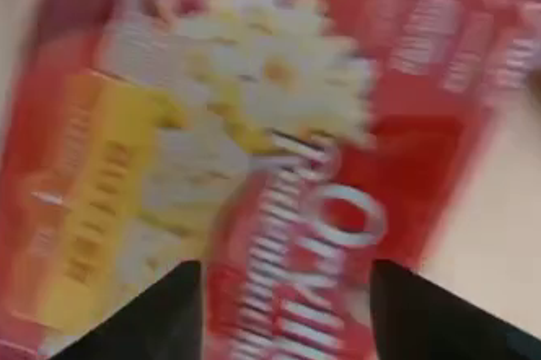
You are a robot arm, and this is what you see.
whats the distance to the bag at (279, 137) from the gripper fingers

The gap from the gripper tips to the bag at (279, 137) is around 2.9 centimeters.

